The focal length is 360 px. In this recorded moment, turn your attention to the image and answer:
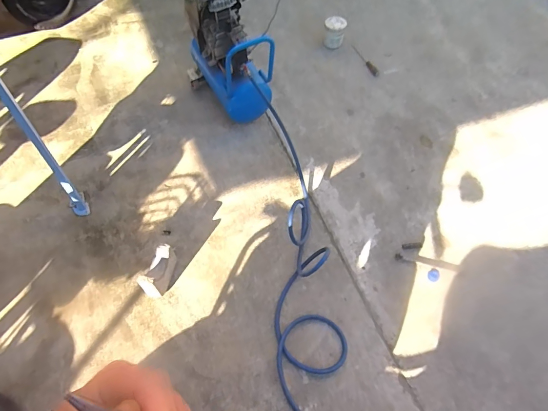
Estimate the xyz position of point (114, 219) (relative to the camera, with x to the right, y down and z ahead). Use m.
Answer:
(-0.641, 0.055, 1.391)

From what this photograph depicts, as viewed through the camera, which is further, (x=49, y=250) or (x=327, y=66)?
(x=327, y=66)

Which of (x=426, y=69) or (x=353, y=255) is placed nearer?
(x=353, y=255)

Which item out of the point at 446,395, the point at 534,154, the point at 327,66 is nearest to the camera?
the point at 446,395

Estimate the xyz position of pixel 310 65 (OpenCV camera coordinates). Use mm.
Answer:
(177, -710, 1862)

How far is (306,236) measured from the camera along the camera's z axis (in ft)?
4.558

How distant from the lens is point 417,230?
143.6cm

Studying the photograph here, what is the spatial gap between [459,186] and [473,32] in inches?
41.43

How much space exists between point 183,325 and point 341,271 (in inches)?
23.82

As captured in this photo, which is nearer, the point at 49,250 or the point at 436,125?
the point at 49,250

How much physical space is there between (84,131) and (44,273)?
2.141 ft

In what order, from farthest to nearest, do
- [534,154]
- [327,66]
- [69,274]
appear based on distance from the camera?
[327,66] > [534,154] > [69,274]

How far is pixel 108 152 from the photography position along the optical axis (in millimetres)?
1531

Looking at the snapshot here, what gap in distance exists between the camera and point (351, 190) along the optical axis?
152.1 cm

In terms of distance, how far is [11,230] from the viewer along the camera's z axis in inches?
52.93

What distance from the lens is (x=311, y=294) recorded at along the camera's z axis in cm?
129.2

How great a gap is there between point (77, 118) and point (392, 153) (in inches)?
55.73

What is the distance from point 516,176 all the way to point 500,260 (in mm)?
398

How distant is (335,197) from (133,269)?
0.853 meters

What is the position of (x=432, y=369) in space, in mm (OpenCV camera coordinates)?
(507, 530, 1192)

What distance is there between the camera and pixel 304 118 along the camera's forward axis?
5.573ft

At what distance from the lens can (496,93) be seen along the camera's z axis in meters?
1.803

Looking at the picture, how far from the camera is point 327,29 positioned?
1900mm
